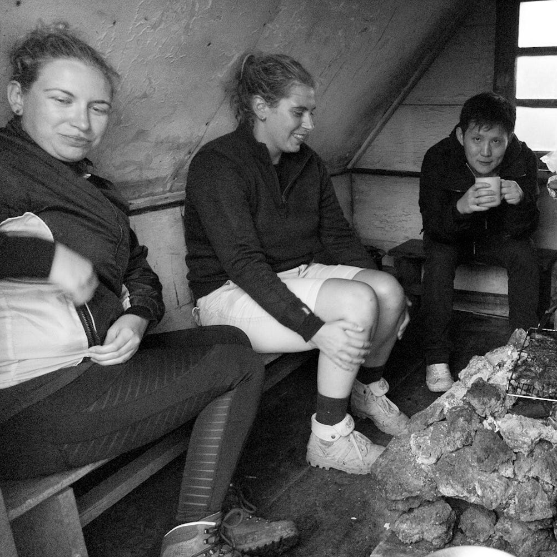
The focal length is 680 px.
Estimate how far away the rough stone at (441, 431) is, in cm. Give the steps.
Edges: (412, 454), (478, 415)
Real size ≈ 26.8 cm
Size in pixels = √((478 - 412)² + (454 - 415)²) = 77 px
Distance from the camera = focal length · real size / size in pixels = 680 · 26.8 / 77 = 236.7 cm
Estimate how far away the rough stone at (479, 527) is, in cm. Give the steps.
Edges: (459, 516), (493, 532)
Real size ≈ 12.7 cm
Size in pixels = √((493 - 459)² + (532 - 516)²) = 38 px
Distance from the camera = focal length · real size / size in pixels = 680 · 12.7 / 38 = 227.3 cm
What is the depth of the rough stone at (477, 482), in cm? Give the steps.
Edges: (445, 455), (503, 506)
Real size ≈ 26.2 cm
Size in pixels = √((503 - 445)² + (506 - 455)²) = 77 px
Distance from the camera = focal length · real size / size in pixels = 680 · 26.2 / 77 = 231.4 cm
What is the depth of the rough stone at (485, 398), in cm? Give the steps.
Edges: (472, 383), (502, 415)
Real size ≈ 15.7 cm
Size in pixels = √((502 - 472)² + (415 - 383)²) = 44 px
Distance from the camera = focal length · real size / size in pixels = 680 · 15.7 / 44 = 242.6 cm
